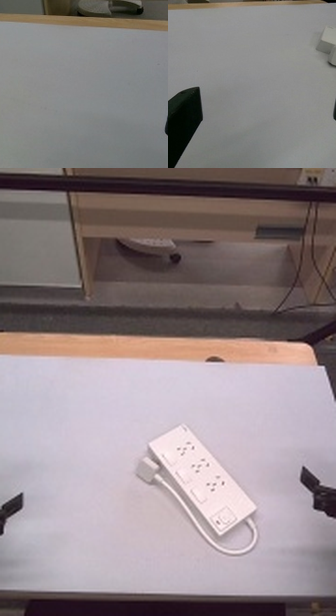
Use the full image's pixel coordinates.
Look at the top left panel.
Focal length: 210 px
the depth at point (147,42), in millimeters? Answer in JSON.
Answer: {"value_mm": 374}
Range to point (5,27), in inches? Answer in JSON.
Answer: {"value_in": 17.2}
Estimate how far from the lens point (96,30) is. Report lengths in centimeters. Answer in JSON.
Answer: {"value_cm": 41.5}
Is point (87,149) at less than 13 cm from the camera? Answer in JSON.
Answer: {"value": false}
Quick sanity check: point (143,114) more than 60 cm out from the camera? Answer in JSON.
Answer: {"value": false}
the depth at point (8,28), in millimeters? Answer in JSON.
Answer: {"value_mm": 434}
